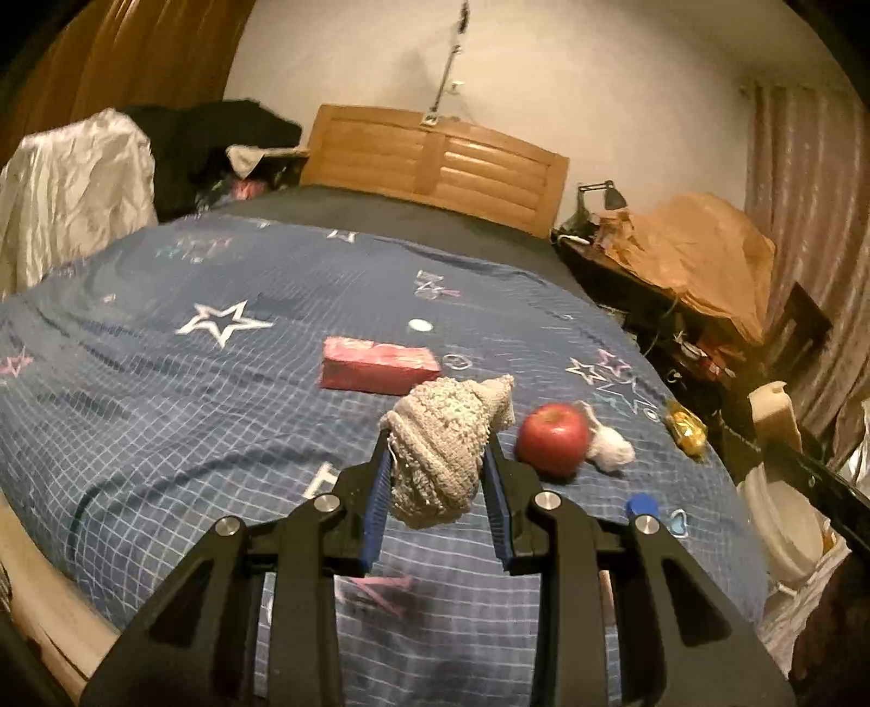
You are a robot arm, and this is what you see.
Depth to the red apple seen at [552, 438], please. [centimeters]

Its depth is about 30.6 centimeters.

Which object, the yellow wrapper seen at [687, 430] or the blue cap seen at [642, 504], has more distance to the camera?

It's the yellow wrapper.

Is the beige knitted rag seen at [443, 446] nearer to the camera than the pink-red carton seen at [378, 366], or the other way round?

The nearer one is the beige knitted rag.

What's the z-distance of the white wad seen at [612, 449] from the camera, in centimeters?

Roughly 33.1 centimeters from the viewpoint.

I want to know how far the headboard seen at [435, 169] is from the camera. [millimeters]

1666 millimeters from the camera.

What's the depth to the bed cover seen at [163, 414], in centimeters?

Close to 24.3 centimeters.

